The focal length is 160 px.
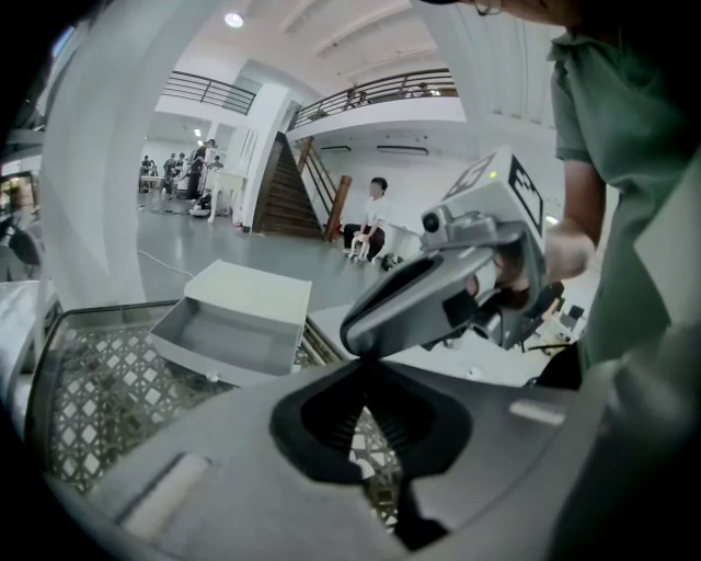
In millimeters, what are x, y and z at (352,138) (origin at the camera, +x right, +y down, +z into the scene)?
(-116, -3721, 3621)

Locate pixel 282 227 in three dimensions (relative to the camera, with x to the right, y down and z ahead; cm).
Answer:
(-127.3, -86.9, 261.5)

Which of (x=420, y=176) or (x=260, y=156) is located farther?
(x=420, y=176)

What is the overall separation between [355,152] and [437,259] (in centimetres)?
483.0

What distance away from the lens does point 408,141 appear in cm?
290.9

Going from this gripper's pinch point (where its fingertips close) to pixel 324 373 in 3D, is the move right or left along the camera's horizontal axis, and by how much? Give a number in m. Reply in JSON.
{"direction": "left", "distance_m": 0.025}

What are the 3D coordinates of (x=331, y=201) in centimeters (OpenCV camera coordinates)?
(-53.4, -163.8, 329.2)

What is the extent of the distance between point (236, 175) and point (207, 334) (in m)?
2.77

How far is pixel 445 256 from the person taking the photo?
0.12 meters

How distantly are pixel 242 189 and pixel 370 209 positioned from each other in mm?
2034

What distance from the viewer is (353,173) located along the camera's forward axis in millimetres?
3781

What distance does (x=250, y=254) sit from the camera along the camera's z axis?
1.55 metres

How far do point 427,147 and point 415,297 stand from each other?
161.33 inches

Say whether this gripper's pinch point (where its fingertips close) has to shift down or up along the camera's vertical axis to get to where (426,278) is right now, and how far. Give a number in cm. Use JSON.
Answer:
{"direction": "up", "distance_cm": 5.3}

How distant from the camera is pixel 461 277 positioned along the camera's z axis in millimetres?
84

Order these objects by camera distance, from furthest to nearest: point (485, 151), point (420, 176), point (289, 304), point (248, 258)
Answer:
point (420, 176)
point (485, 151)
point (248, 258)
point (289, 304)

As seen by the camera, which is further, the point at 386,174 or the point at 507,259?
the point at 386,174

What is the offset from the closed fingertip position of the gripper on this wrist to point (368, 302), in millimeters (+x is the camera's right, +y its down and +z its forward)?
(0, -36, 4)

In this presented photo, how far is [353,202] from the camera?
3.80 metres

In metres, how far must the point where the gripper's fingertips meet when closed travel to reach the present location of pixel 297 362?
0.26

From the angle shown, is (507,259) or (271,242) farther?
(271,242)

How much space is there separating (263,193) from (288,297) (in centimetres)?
245.0

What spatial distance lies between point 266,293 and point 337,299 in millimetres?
1076

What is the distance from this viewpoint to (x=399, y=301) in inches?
3.66

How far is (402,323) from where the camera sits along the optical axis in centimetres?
9.0

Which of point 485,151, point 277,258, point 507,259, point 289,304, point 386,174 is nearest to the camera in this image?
point 507,259

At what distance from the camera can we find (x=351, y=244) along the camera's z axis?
107.64 inches
